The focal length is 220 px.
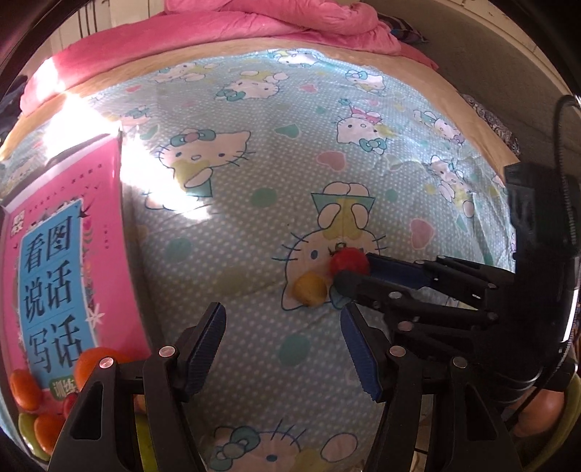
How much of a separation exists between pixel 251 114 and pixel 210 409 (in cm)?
29.6

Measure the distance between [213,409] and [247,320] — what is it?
69 millimetres

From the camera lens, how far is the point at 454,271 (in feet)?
0.417

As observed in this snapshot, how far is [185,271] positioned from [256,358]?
7.8 cm

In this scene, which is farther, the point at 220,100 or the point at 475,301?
the point at 220,100

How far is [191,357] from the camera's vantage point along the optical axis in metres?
0.072

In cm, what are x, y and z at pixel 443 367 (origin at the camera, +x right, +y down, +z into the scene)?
(6.3, 4.8, 6.4)

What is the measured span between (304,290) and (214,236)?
77 mm

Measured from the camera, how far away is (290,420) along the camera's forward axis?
11.8 centimetres

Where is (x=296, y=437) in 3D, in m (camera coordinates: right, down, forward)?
(0.007, 0.129, 0.113)

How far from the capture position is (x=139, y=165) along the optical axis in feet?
0.586

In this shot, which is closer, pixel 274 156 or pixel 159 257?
pixel 159 257

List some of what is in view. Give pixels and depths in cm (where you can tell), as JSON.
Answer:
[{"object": "yellow fruit", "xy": [309, 289], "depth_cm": 14.9}, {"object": "pink book", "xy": [64, 253]}, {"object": "red tomato", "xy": [347, 261], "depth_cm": 15.7}]

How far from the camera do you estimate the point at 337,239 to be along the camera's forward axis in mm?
182

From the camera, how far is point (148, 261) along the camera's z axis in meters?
0.145

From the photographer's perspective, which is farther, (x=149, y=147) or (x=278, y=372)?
(x=149, y=147)

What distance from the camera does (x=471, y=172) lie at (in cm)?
27.9

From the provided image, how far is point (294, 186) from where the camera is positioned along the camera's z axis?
197 mm
